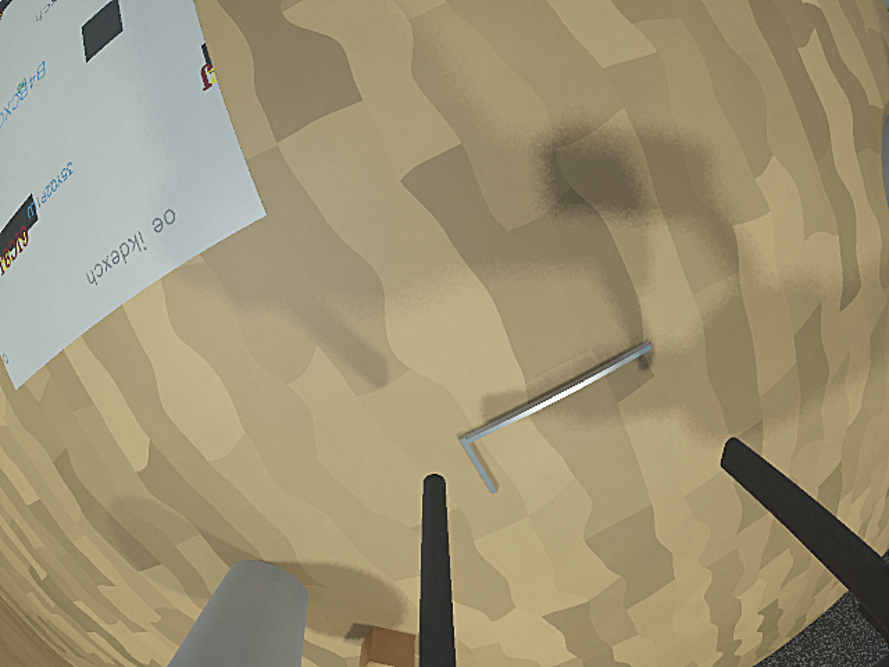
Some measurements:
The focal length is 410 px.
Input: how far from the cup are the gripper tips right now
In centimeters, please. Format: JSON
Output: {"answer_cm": 16.3}
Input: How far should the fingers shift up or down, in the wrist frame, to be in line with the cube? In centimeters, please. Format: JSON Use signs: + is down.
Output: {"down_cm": 15.0}
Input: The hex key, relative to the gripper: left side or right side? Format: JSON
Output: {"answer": "left"}
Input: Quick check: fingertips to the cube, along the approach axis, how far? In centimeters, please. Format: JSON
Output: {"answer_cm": 3.9}
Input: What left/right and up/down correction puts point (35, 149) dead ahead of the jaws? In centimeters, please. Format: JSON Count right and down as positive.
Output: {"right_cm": -25.0, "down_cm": -13.0}
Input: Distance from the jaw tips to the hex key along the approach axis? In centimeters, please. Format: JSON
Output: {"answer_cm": 4.6}
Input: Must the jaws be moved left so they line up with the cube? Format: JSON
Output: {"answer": true}
